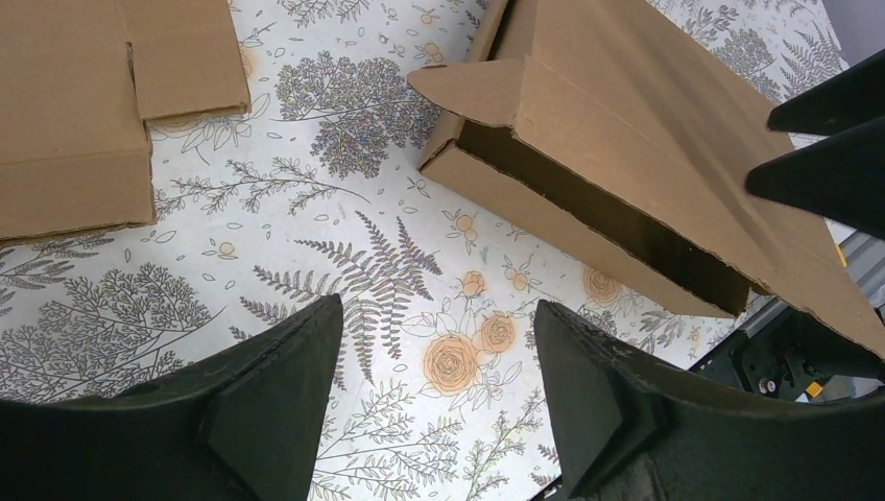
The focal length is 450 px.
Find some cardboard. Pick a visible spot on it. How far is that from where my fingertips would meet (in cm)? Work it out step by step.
Where the fingertips would meet: pixel (438, 312), depth: about 14.9 cm
Cardboard: pixel (600, 138), depth: about 19.6 cm
Ahead = object depth - fingertip depth = 19.6 - 14.9 = 4.7 cm
Right of the fingertips: about 7.1 cm
Down from the fingertips: about -7.0 cm
Total distance = sqrt(ahead^2 + right^2 + down^2) = sqrt(4.7^2 + 7.1^2 + (-7.0)^2) = 11.0 cm
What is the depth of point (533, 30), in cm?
21.3
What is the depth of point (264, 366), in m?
0.09
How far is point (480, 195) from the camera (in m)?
0.30
